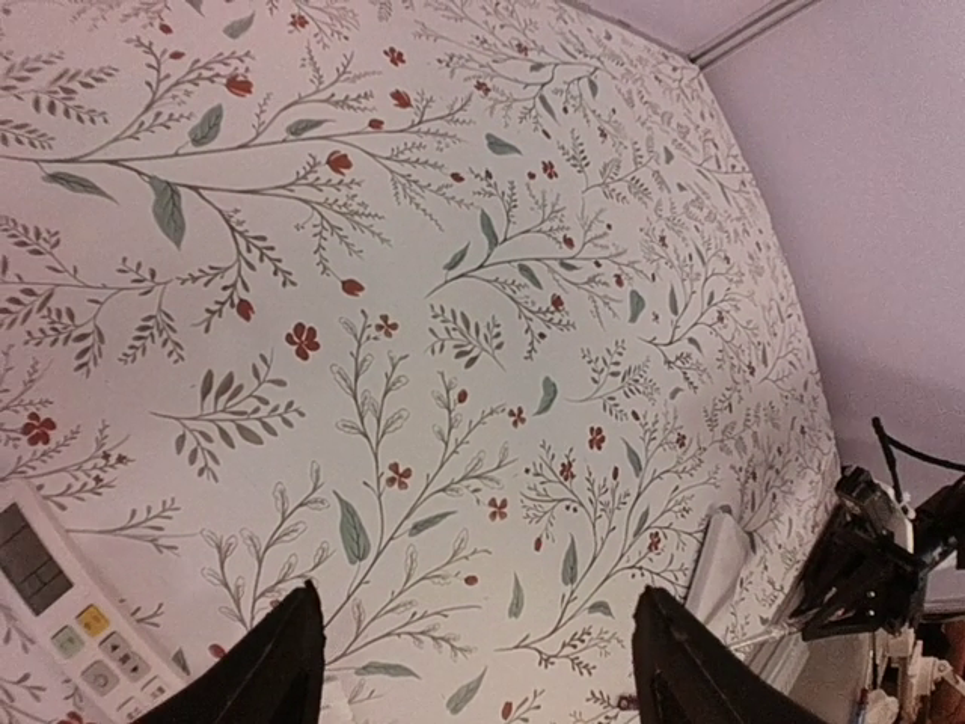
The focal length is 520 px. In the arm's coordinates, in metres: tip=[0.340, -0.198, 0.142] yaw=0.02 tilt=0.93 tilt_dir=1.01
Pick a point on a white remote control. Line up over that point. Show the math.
White remote control: at (55, 592)
Spot straight below the gripper: (289, 551)
Gap right in the image ≈ -0.099 m
Gap up in the image ≈ -0.022 m
Image right, in the arm's axes = (cos(yaw), sin(yaw)) = (cos(0.02), sin(0.02)) = (1.000, 0.020)
Image up, in the arm's axes = (-sin(yaw), cos(yaw)) = (-0.020, 1.000)
Move = gap right × image right + gap up × image up = -0.099 × (1.000, 0.020) + (-0.022) × (-0.020, 1.000) = (-0.099, -0.024) m
New position = tip + move = (0.340, -0.198) + (-0.099, -0.024) = (0.241, -0.222) m
Distance to move = √((-0.099)² + (-0.024)²) = 0.102 m
Lined up before the move (within 0.02 m)? 0.102 ≥ 0.02, so no
